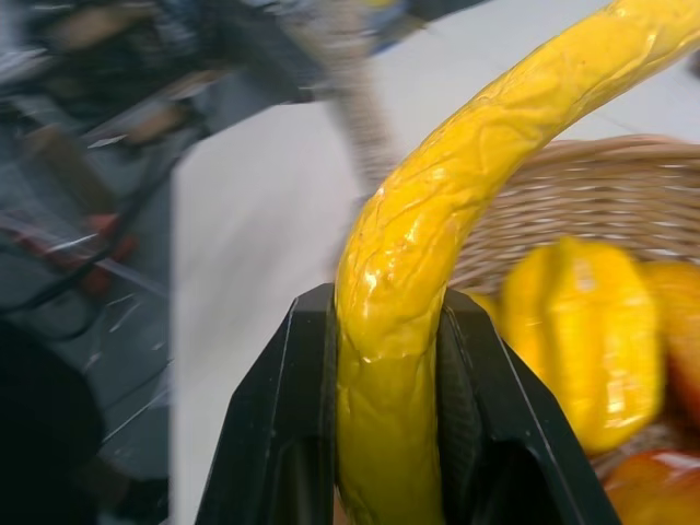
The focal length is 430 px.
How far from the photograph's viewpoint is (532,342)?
18.8cm

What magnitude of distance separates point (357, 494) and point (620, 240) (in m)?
0.216

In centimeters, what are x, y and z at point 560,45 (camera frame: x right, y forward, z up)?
(3.9, 7.7, 3.9)

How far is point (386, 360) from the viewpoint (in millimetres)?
67

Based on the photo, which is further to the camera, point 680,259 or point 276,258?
point 276,258

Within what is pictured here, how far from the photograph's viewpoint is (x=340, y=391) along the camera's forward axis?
0.224 feet

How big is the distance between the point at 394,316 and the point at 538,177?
0.578 feet

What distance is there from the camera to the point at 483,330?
7.3 centimetres

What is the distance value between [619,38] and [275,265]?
321 mm

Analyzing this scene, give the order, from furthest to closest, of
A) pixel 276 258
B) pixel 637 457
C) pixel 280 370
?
1. pixel 276 258
2. pixel 637 457
3. pixel 280 370

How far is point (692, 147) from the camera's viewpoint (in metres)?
0.178

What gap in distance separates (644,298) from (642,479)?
0.071m

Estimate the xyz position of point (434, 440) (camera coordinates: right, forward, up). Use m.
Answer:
(0.014, 0.068, -0.028)

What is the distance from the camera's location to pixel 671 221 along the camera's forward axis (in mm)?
205

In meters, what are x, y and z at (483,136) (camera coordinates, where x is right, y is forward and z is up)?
(0.024, 0.074, 0.022)

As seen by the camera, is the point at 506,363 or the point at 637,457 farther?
the point at 637,457

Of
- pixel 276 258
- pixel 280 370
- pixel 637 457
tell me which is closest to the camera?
pixel 280 370

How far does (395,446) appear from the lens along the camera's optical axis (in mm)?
65

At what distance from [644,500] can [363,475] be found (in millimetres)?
140

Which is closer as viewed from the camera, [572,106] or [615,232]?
[572,106]

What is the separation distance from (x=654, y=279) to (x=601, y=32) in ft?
0.514

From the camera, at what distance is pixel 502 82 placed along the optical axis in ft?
0.259

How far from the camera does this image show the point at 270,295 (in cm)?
35.3
